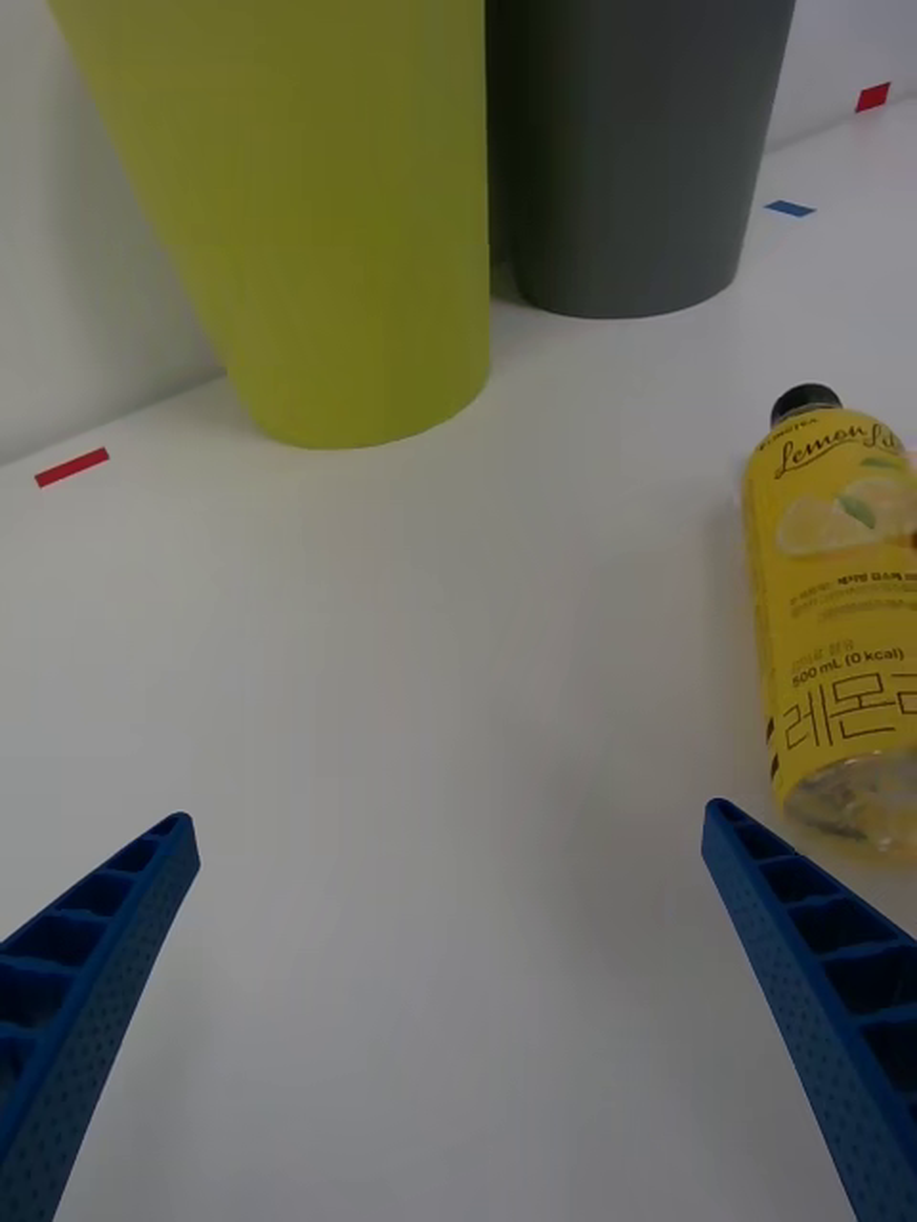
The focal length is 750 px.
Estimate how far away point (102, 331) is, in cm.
47.4
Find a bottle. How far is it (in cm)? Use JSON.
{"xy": [830, 516], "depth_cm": 24.7}
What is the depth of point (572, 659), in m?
0.29
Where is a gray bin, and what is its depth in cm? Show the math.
Location: (616, 159)
Endpoints: (495, 158), (761, 158)
Size in pixels = 761 - 495 = 266 px
Actual size ≈ 16.5 cm
Distance from the camera = focal length × actual size / size in pixels = 750 × 16.5 / 266 = 46.5 cm
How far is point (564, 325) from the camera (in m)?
0.51
